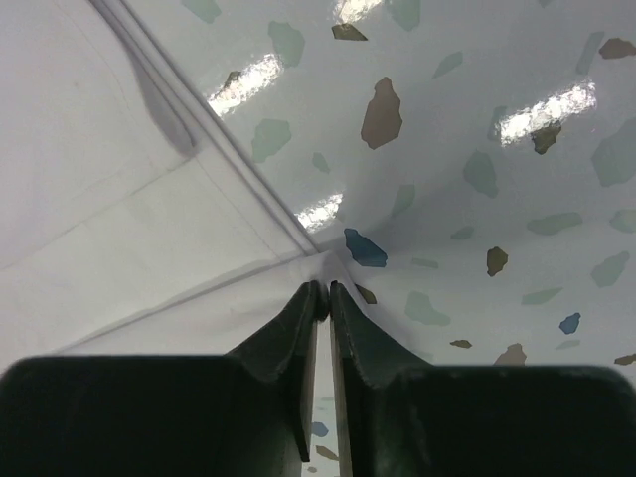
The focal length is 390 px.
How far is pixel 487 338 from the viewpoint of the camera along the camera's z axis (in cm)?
16.4

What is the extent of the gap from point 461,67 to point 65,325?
10.50 inches

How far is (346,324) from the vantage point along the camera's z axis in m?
0.106

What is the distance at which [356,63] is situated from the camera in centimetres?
11.9

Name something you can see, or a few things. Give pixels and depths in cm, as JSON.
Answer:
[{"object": "cloth", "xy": [119, 229], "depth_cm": 18.6}]

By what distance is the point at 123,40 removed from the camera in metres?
0.134

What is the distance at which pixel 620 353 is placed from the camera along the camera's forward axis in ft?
0.495

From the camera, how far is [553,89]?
0.359 ft

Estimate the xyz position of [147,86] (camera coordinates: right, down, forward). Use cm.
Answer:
(-6.5, -5.8, 14.1)

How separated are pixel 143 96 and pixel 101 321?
0.493 ft

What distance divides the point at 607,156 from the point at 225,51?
0.405ft

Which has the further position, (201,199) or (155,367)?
(201,199)

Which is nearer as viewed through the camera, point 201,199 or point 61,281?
point 201,199

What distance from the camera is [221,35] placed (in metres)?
0.125

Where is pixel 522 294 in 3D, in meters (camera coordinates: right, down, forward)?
(0.075, 0.019, 0.148)

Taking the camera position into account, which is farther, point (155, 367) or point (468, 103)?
point (468, 103)

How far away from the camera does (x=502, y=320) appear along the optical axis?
15.7cm

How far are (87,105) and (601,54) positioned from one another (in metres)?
0.175
